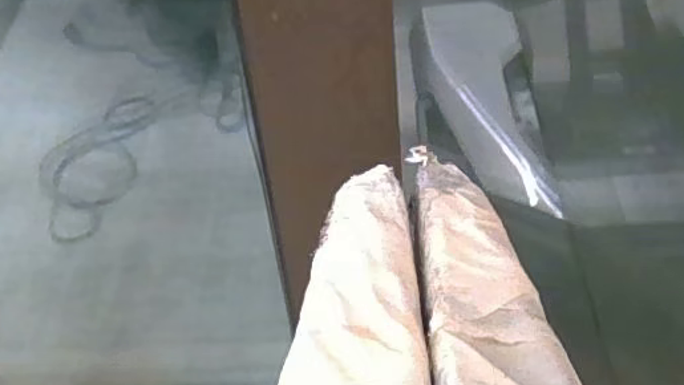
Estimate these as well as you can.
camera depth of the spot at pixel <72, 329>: 73.4 cm
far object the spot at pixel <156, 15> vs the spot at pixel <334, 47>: the spot at pixel <156, 15>
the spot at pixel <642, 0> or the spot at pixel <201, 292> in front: the spot at pixel <642, 0>
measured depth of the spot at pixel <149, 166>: 59.4 cm
